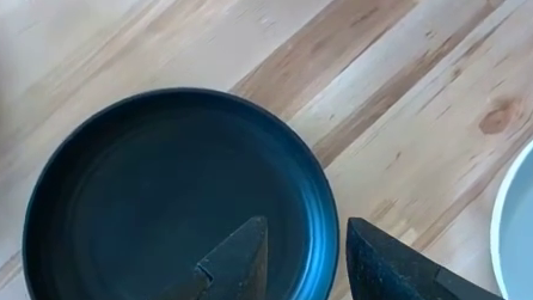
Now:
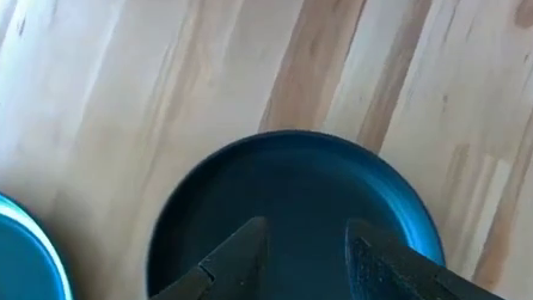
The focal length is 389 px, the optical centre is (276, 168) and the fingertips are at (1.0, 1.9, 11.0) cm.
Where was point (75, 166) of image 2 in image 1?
[20, 18]
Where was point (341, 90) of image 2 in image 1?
[320, 98]
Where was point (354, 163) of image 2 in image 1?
[300, 167]
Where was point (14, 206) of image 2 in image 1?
out of view
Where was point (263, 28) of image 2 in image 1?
[283, 2]
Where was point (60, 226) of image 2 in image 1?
out of view
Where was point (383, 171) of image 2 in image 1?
[320, 188]
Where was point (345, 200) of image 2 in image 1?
[273, 198]
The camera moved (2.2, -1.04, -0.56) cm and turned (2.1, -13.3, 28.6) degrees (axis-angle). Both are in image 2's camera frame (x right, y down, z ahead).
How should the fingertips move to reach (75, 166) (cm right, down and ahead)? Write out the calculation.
Same point in image 1: (20, 18)
Lens distortion: small, but there's too little parallax to triangulate reliably
Depth ≈ 30.2 cm
Right of the camera = (x - centre x) * depth / focal length = (75 - 276) * 30.2 / 389 = -15.6 cm
Down from the camera = (y - centre y) * depth / focal length = (166 - 168) * 30.2 / 389 = -0.2 cm
From the fingertips = (right, down, depth) - fingertips = (-15.6, -0.2, 30.2) - (1.0, 1.9, 11.0) = (-16.6, -2.1, 19.2) cm
Between the fingers? no
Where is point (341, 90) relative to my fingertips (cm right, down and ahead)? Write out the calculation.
Same point in image 1: (320, 98)
Lens distortion: small
Corrected for the turn = (320, 98) rotated by (-2.1, 13.3, -28.6) degrees = (373, 74)
Shift in x = 373 - 341 = 32 px
Pixels from centre = 373 - 276 = 97 px
Depth = (focal length * move right - pixels from centre * move ahead) / shift = (389 * 2.2 - 97 * (-0.56)) / 32 = (855.8 - (-54.32)) / 32 = 910.12 / 32 = 28.4 cm
Right of the camera = (x - centre x) * depth / focal length = (341 - 276) * 28.4 / 389 = 4.7 cm
Down from the camera = (y - centre y) * depth / focal length = (90 - 168) * 28.4 / 389 = -5.7 cm
From the fingertips = (right, down, depth) - fingertips = (4.7, -5.7, 28.4) - (1.0, 1.9, 11.0) = (3.7, -7.6, 17.4) cm
Between the fingers? no
